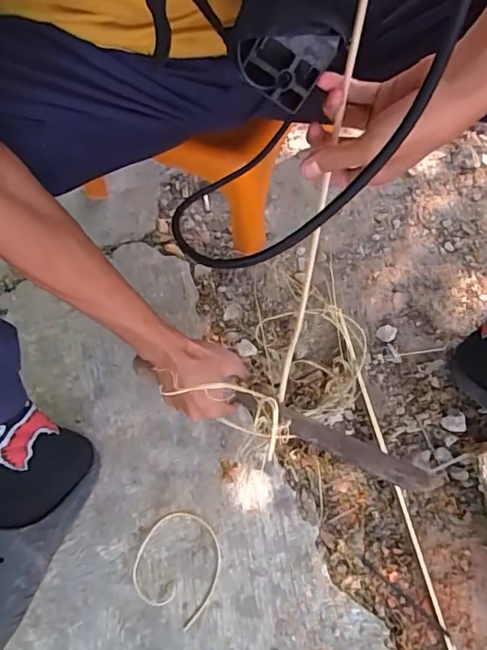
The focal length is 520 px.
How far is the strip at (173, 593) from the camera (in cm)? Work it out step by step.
Opposite edges: (209, 524), (150, 606)
Actual size ≈ 13.1 cm
Size in the image = √((209 − 150)² + (606 − 524)²) = 101 px
Distance from the camera = focal length × actual size / size in the image = 520 × 13.1 / 101 = 67.4 cm
